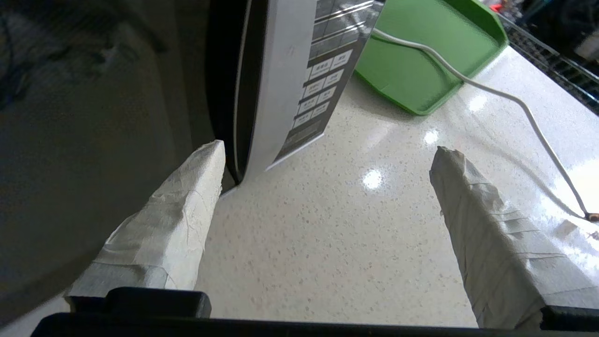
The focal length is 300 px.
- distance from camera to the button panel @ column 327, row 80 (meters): 0.231
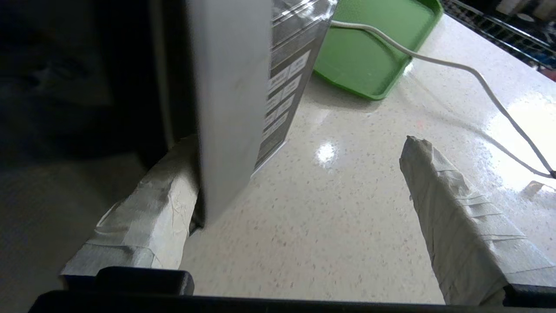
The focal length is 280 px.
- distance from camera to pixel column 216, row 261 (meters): 0.231
